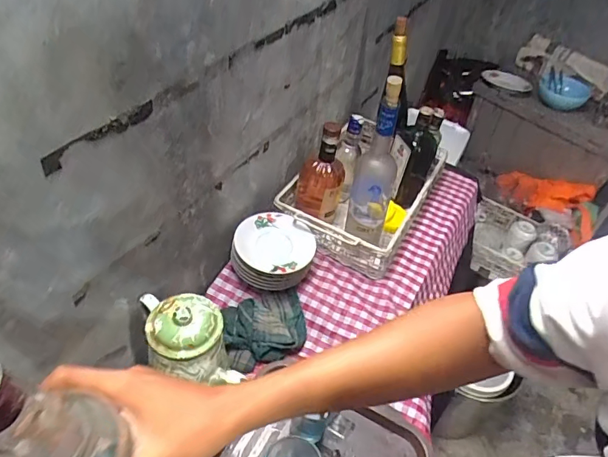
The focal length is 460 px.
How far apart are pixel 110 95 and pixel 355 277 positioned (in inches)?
22.58

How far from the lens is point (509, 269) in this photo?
1437 mm

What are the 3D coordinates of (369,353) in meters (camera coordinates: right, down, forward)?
(0.054, 0.102, 0.369)

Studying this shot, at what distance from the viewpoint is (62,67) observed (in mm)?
412

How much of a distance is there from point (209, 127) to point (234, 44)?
11.8 centimetres

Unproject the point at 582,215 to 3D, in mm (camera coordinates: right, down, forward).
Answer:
(1015, -49, 1638)

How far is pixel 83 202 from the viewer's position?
1.631 feet

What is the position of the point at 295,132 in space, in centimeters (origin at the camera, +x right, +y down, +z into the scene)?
(-1.8, -19.5, 93.0)

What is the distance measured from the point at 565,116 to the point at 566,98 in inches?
3.48

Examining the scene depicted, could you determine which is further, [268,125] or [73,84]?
[268,125]

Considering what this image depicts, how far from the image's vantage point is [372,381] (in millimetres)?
369

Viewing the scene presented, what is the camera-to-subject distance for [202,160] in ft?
2.211

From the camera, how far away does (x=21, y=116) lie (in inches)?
15.73

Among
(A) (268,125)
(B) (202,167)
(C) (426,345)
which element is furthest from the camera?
(A) (268,125)

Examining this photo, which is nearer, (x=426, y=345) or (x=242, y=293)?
(x=426, y=345)

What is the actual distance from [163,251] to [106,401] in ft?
1.270

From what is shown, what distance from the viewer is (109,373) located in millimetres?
327

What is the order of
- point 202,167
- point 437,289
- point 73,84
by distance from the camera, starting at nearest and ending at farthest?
1. point 73,84
2. point 202,167
3. point 437,289

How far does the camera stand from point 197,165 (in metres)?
0.668

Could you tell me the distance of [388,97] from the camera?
0.705 metres

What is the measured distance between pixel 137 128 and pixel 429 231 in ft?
2.294

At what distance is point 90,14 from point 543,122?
1.713m

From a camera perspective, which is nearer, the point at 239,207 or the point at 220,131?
the point at 220,131
